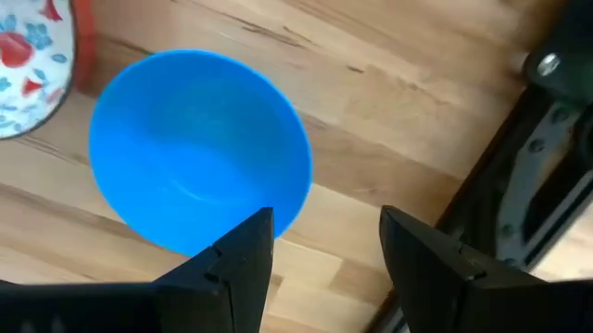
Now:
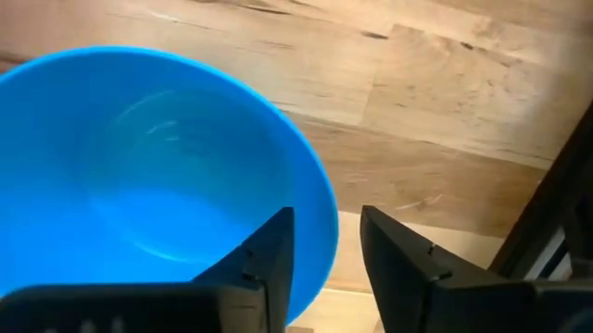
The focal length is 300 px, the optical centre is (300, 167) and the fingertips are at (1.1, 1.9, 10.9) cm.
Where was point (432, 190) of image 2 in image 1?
[381, 181]
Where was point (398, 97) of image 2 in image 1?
[365, 112]
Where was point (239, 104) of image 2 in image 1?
[262, 97]
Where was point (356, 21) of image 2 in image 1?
[344, 59]
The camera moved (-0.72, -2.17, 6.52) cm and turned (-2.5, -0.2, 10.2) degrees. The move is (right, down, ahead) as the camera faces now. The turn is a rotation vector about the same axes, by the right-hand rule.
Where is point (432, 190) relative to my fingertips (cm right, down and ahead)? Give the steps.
Same point in image 1: (381, 181)
Lens distortion: small
With the camera's turn undone = (381, 181) rotated by (2.5, 0.2, -10.2) degrees = (382, 153)
Disparity in x = 382 - 432 = -50 px
Pixels from centre = 382 - 300 = 82 px
Depth = (focal length × move right - pixels from centre × move ahead) / disparity = (300 × (-0.72) - 82 × 6.52) / (-50) = (-216 - 534.64) / (-50) = -750.64 / (-50) = 15.0 cm
Right of the camera = (x - centre x) × depth / focal length = (432 - 300) × 15.0 / 300 = 6.6 cm
Down from the camera = (y - centre y) × depth / focal length = (190 - 167) × 15.0 / 300 = 1.1 cm
From the fingertips = (right, down, depth) - fingertips = (6.6, 1.1, 15.0) - (1.1, 1.9, 10.9) = (5.5, -0.8, 4.1) cm
Between the fingers? no
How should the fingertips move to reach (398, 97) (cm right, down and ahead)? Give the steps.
Same point in image 1: (365, 112)
Lens distortion: small
With the camera's turn undone = (365, 112) rotated by (2.5, 0.2, -10.2) degrees = (355, 87)
Disparity in x = 355 - 398 = -43 px
Pixels from centre = 355 - 300 = 55 px
Depth = (focal length × move right - pixels from centre × move ahead) / disparity = (300 × (-0.72) - 55 × 6.52) / (-43) = (-216 - 358.6) / (-43) = -574.6 / (-43) = 13.4 cm
Right of the camera = (x - centre x) × depth / focal length = (398 - 300) × 13.4 / 300 = 4.4 cm
Down from the camera = (y - centre y) × depth / focal length = (97 - 167) × 13.4 / 300 = -3.1 cm
From the fingertips = (right, down, depth) - fingertips = (4.4, -3.1, 13.4) - (1.1, 1.9, 10.9) = (3.3, -5.0, 2.5) cm
Between the fingers? no
